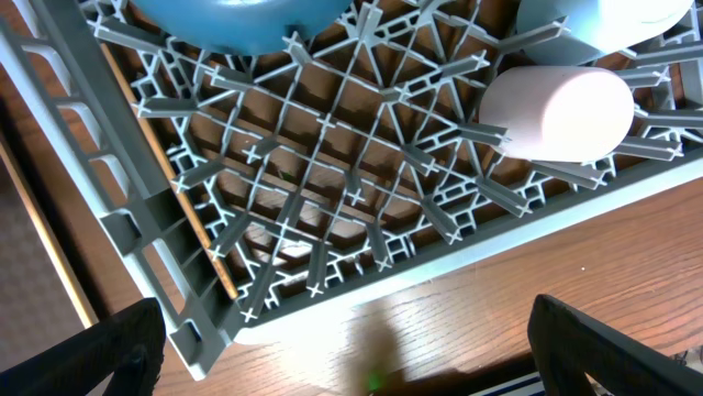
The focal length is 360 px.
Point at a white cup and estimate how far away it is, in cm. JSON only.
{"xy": [562, 106], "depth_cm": 21.5}
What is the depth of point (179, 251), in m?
0.298
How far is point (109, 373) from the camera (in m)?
0.073
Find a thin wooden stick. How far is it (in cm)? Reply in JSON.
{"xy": [221, 268], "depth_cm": 33.3}
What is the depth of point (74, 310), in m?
0.354
